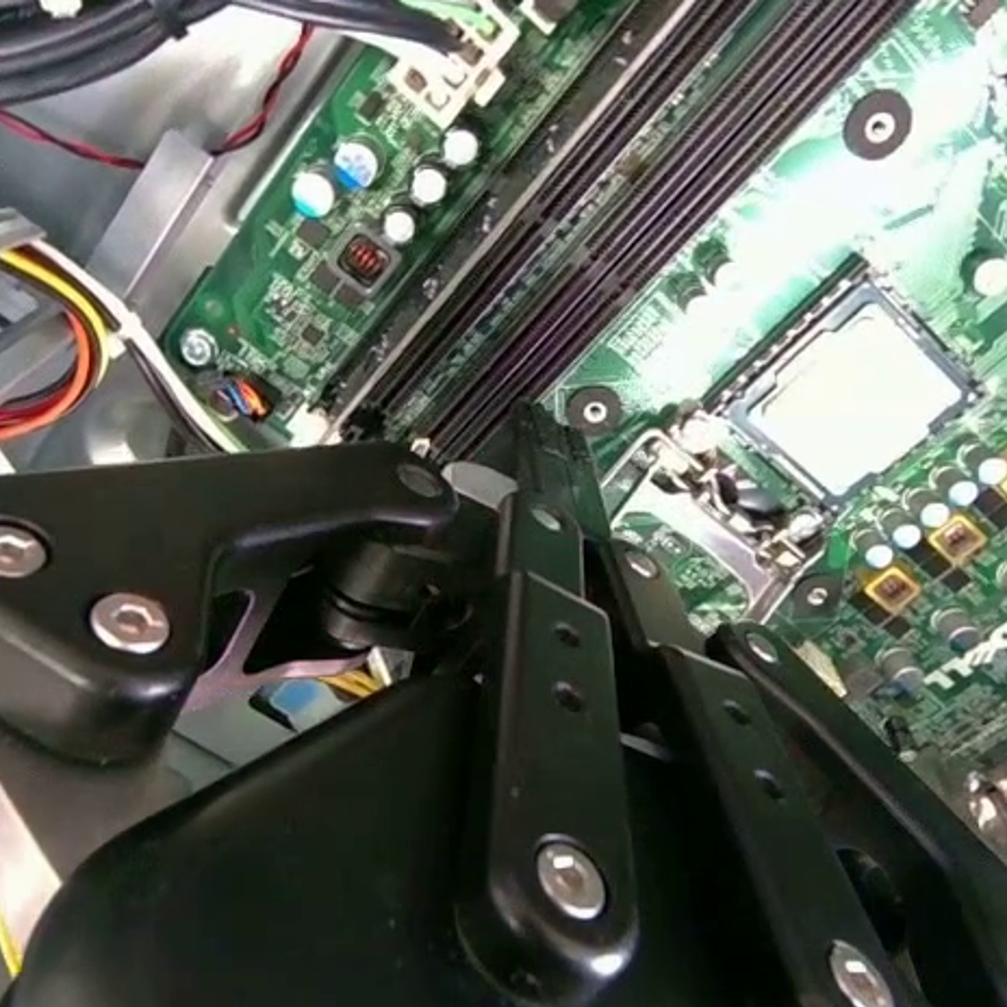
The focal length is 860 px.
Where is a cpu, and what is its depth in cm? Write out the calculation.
Pixel: (858, 402)
Edge pixels: (795, 460), (915, 344)
Span in pixels = √((915 - 795)² + (460 - 344)²) = 167 px
Real span ≈ 3.3 cm
Distance from the camera = focal length · real span / span in pixels = 860 · 3.3 / 167 = 17.0 cm
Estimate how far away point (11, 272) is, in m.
0.15
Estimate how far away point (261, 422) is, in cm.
18.2
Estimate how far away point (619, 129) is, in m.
0.15
